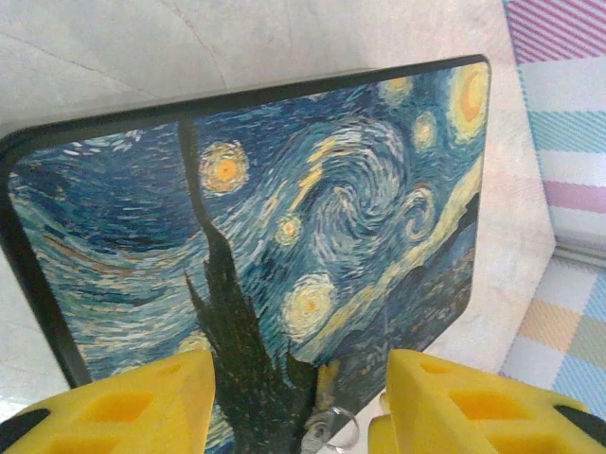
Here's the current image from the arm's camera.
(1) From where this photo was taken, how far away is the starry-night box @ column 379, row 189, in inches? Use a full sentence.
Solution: The starry-night box @ column 379, row 189 sits 6.9 inches from the camera.
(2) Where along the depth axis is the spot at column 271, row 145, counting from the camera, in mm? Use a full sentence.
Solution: The range from the camera to the spot at column 271, row 145 is 128 millimeters.
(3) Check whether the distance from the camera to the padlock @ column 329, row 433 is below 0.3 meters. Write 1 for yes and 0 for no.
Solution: 1
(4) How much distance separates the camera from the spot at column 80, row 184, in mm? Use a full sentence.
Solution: From the viewpoint of this photo, the spot at column 80, row 184 is 92 millimeters away.
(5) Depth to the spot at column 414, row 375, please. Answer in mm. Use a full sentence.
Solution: The z-distance from the camera to the spot at column 414, row 375 is 74 millimeters.
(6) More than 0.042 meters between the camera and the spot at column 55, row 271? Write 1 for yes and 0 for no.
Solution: 1
